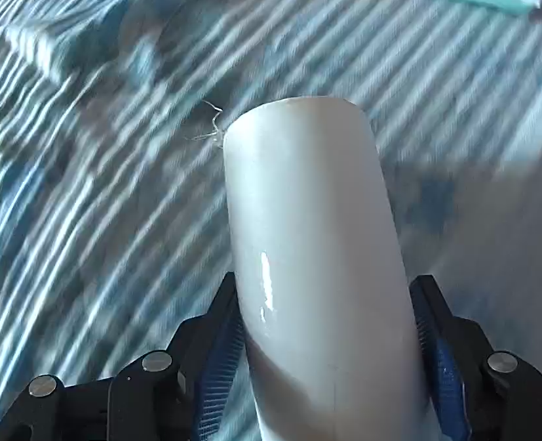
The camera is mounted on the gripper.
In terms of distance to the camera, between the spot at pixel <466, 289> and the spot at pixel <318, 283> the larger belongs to the spot at pixel <466, 289>.
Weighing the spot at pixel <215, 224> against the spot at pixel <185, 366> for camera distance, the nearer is the spot at pixel <185, 366>.
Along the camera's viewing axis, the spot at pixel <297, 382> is 9 centimeters out.
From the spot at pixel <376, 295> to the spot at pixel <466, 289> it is 7 centimeters.
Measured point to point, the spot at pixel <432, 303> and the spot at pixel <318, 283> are 3 centimeters apart.
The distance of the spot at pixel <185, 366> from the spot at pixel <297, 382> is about 3 centimeters.
